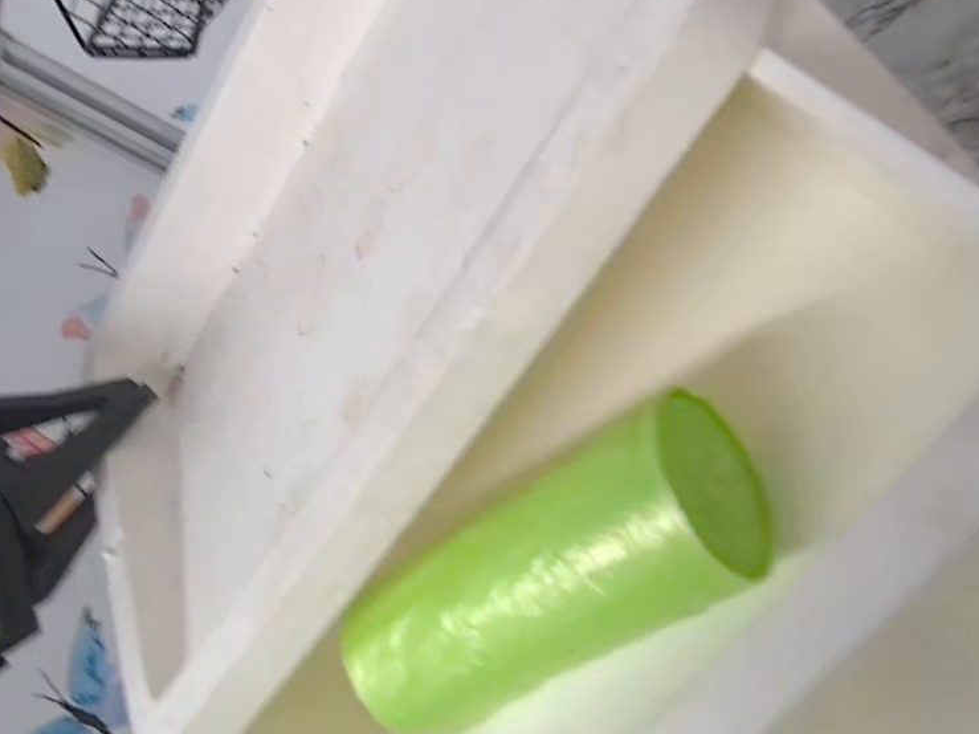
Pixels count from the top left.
Q: If this photo were cut into a left photo and a right photo, which one, right or left, would the green roll at (x=637, y=533) mostly fit into?
A: Right
Q: If the green roll at (x=637, y=533) were nudged away from the picture's centre line, which way would it travel, left or right?
A: Right
